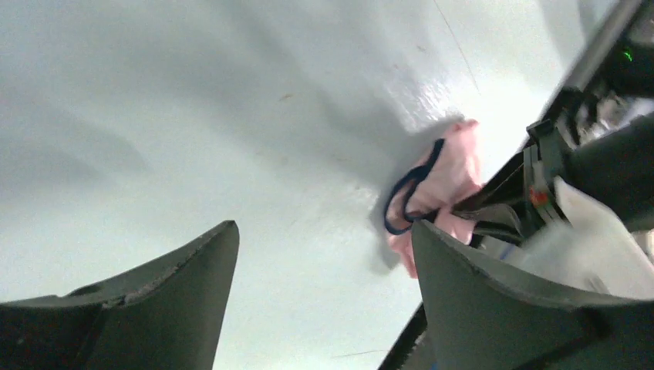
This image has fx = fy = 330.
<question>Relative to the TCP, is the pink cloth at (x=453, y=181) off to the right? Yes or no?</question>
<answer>Yes.</answer>
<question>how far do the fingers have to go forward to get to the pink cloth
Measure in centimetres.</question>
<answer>9.7 cm or so.</answer>
